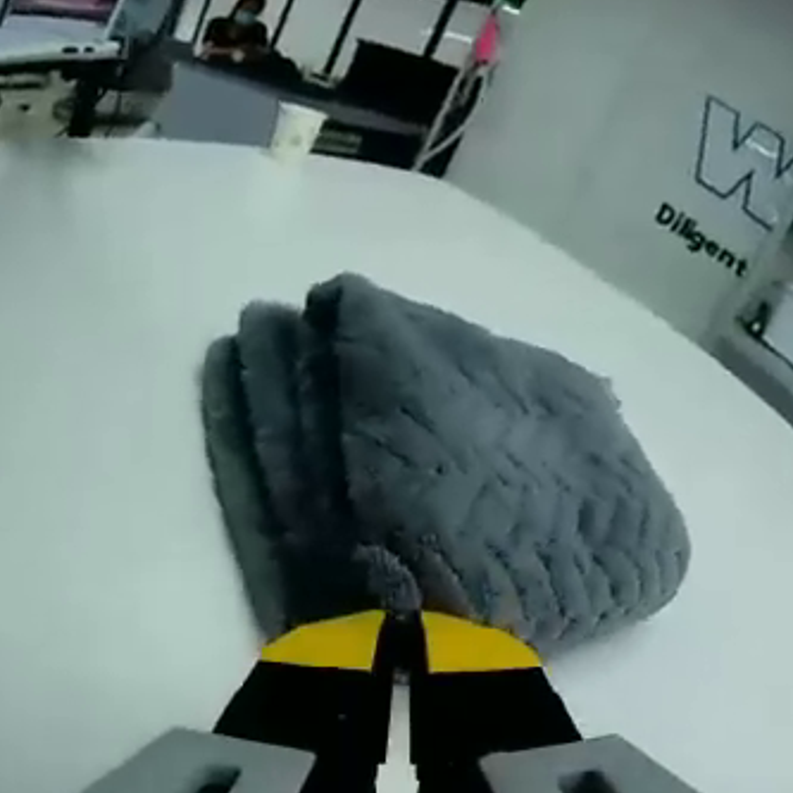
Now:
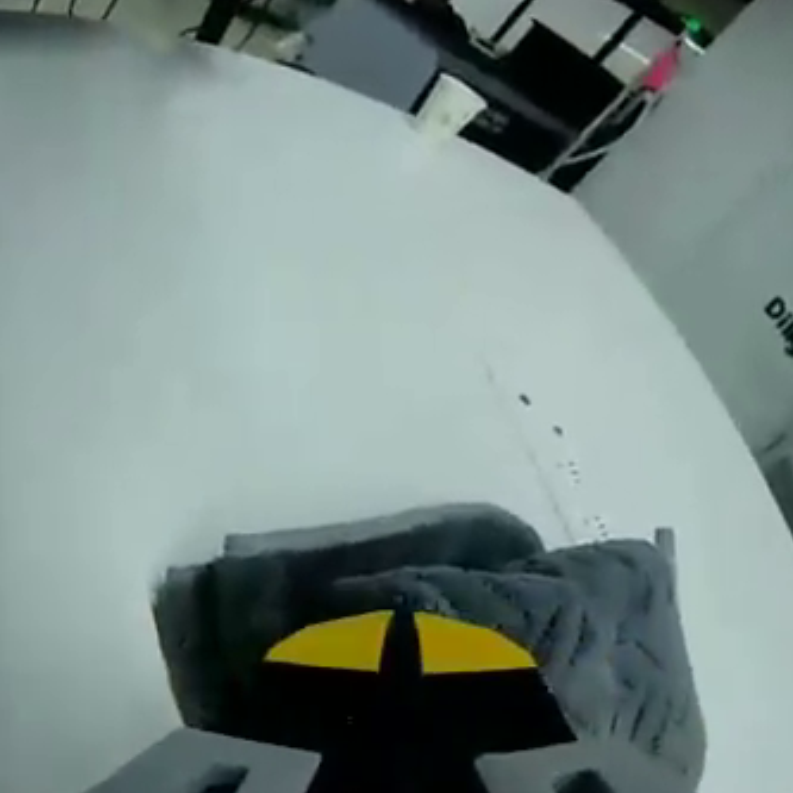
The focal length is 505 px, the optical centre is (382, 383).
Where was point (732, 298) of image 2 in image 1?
[622, 220]
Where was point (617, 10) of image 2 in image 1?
[432, 3]
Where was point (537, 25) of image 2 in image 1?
[362, 43]
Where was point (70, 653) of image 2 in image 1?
[114, 531]
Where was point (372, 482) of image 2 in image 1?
hidden
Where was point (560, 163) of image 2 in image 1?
[423, 158]
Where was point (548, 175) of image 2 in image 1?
[416, 169]
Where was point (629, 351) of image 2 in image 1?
[519, 272]
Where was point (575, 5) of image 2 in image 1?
[392, 13]
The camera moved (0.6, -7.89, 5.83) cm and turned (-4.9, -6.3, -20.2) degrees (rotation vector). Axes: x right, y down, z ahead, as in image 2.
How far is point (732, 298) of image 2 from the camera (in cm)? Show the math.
Match in image 1: (622, 220)
Lens distortion: too large to triangulate
Estimated depth ≈ 197.0 cm
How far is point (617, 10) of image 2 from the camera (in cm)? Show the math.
Match in image 1: (432, 3)
Lens distortion: too large to triangulate
Estimated depth ≈ 270.3 cm
